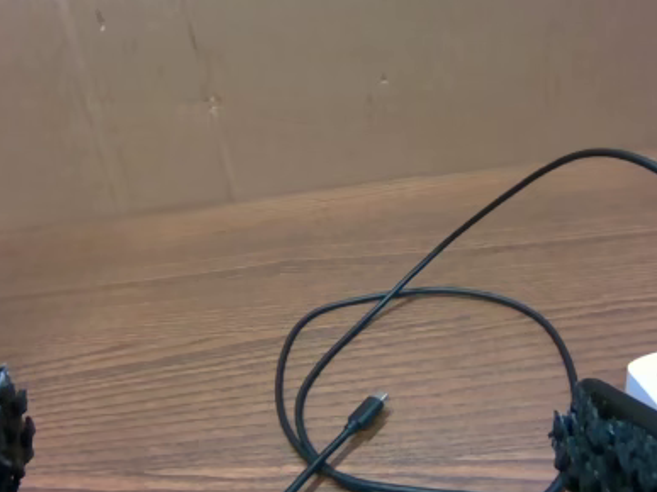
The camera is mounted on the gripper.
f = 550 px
Before approaching the connector at (365, 408), the arm must first move 36 mm right and 170 mm down.
The approach depth from the fingertips to the connector at (365, 408) is about 170 mm.
